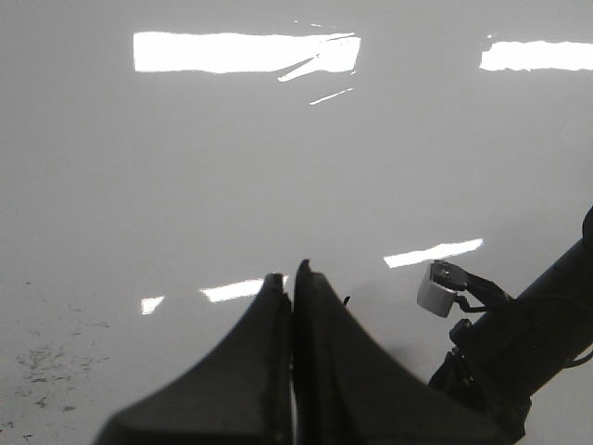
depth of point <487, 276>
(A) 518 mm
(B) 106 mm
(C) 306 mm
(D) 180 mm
(A) 518 mm
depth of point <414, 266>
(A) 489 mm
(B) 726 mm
(A) 489 mm
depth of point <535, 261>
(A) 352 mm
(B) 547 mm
(B) 547 mm
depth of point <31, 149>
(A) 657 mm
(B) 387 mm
(B) 387 mm
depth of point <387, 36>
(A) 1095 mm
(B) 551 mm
(B) 551 mm
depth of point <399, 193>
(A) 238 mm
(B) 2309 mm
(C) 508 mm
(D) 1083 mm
(C) 508 mm
